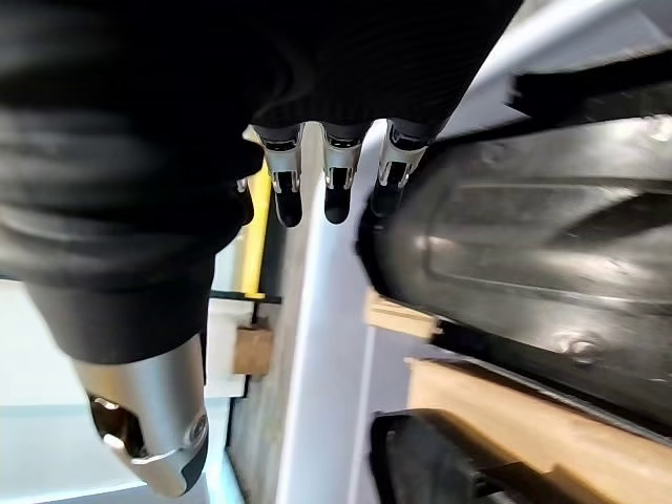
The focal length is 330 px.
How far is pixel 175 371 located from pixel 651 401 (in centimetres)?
20.5

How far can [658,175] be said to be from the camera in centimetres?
15.1

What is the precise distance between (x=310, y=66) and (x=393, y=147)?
0.07 metres

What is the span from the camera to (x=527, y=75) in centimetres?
18.4

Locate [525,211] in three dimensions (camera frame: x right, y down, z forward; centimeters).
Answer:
(12.3, -3.4, 19.9)

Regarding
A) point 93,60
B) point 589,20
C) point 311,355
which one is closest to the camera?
point 93,60

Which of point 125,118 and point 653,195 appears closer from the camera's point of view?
point 125,118

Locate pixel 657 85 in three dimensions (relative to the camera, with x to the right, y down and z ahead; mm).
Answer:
(158, -85, 151)

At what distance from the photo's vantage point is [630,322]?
0.16 metres

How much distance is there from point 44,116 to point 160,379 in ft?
0.17

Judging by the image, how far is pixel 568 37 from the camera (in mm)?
166

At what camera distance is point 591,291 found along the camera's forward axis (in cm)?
17.1

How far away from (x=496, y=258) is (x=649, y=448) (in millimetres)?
116

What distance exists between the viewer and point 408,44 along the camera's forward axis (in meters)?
0.06

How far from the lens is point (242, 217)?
6.9cm

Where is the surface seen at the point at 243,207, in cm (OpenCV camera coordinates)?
(-1.7, -1.3, 7.1)

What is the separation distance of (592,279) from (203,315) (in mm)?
192

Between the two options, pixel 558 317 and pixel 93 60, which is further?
pixel 558 317

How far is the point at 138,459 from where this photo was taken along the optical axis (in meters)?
0.08

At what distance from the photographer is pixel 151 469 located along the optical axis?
0.08m

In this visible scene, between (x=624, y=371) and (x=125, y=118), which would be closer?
(x=125, y=118)

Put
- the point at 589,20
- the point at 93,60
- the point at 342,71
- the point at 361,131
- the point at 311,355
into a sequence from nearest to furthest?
1. the point at 93,60
2. the point at 342,71
3. the point at 361,131
4. the point at 589,20
5. the point at 311,355

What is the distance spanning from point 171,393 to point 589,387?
203 mm
